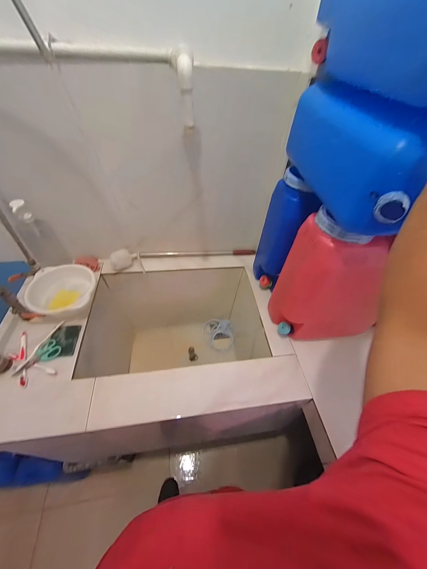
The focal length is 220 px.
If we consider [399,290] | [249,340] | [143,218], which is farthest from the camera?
[249,340]

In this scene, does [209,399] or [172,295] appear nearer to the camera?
[209,399]

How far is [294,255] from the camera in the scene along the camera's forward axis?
58.2 centimetres

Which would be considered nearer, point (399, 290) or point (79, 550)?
point (399, 290)

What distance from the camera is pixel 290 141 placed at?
570 mm

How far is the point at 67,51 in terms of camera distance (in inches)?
19.84

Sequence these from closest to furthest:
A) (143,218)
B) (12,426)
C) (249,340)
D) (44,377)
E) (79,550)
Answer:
(12,426) < (44,377) < (143,218) < (249,340) < (79,550)

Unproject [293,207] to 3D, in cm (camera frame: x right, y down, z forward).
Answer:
(21.3, -20.6, 58.9)

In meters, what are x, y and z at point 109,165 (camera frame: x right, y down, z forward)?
(-0.337, -0.387, 0.717)

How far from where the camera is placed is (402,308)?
245 mm

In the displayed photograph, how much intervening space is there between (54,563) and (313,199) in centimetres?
177.9

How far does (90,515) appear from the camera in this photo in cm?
107.0

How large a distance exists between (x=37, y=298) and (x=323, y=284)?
0.87m

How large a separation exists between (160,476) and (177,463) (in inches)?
3.84

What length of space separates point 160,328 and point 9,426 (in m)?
0.62

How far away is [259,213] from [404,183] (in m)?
0.59

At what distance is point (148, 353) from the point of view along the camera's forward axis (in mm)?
1083

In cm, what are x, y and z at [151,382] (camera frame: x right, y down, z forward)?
(-17.4, 27.3, 61.6)

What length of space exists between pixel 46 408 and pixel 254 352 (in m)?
0.65

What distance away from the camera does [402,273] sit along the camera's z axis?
24.7cm

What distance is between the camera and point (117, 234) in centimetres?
83.7

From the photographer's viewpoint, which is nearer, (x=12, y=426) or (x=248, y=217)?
(x=12, y=426)

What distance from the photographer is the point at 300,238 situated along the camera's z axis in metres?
0.54
